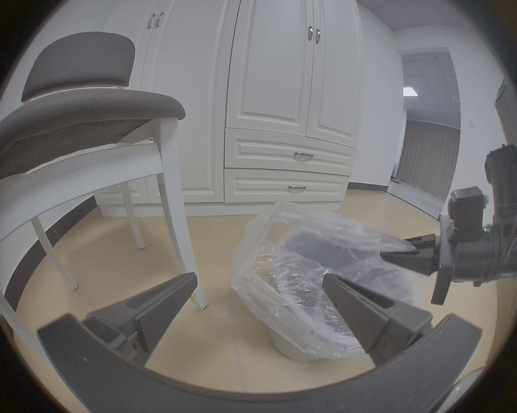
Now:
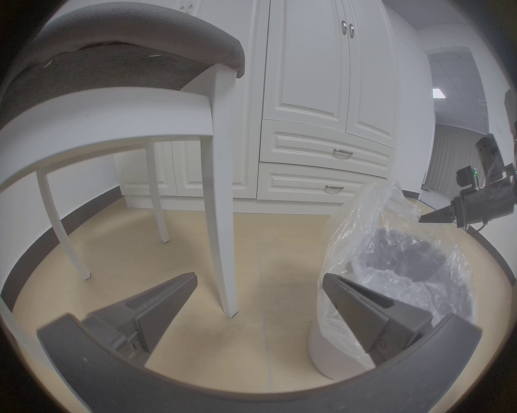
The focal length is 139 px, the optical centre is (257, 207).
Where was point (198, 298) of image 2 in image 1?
hidden
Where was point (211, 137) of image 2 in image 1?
[162, 174]
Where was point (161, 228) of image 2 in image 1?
[136, 235]
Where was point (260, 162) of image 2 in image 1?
[225, 168]
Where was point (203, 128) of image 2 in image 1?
[154, 168]
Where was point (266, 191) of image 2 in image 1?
[232, 194]
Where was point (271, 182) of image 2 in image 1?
[236, 185]
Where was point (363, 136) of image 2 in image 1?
[324, 138]
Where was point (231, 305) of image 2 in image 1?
[200, 299]
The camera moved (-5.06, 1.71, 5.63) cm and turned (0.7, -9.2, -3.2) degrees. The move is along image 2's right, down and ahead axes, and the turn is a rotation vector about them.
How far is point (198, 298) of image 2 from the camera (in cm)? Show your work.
Match in image 1: hidden, so can't triangulate
Depth by eye ≈ 29.6 cm
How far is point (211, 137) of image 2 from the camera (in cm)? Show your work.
Match in image 1: (162, 174)
Lens distortion: too large to triangulate
Depth by eye ≈ 11.6 cm
